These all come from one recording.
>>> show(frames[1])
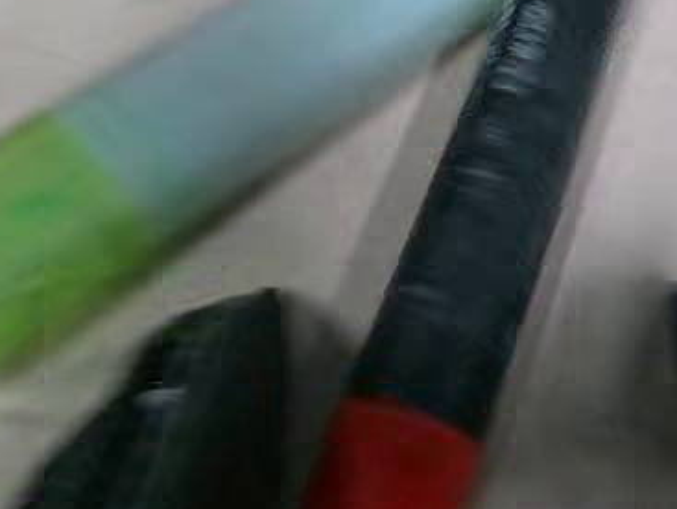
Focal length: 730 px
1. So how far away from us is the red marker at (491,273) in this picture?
9.2 cm
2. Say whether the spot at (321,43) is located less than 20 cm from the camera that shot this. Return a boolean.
true
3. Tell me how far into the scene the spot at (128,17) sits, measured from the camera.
13.8 cm
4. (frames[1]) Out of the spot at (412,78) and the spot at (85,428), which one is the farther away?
the spot at (412,78)
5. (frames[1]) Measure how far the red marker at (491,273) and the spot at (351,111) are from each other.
3.9 cm
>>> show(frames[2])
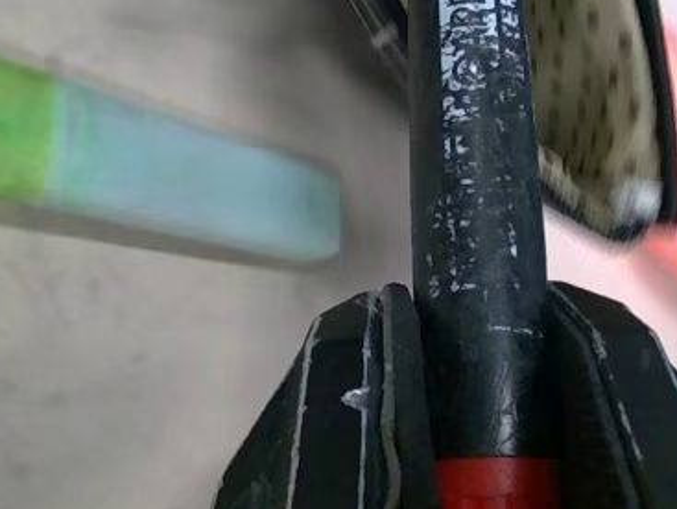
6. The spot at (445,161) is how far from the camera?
9.8 cm
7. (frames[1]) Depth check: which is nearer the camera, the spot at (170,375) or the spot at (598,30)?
the spot at (170,375)
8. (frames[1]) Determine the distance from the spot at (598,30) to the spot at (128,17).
8.6 cm
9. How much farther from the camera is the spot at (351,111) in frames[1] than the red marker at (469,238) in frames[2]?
2.5 cm
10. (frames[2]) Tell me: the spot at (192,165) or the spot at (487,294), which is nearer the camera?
the spot at (487,294)
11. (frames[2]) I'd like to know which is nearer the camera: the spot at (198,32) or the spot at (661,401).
the spot at (661,401)
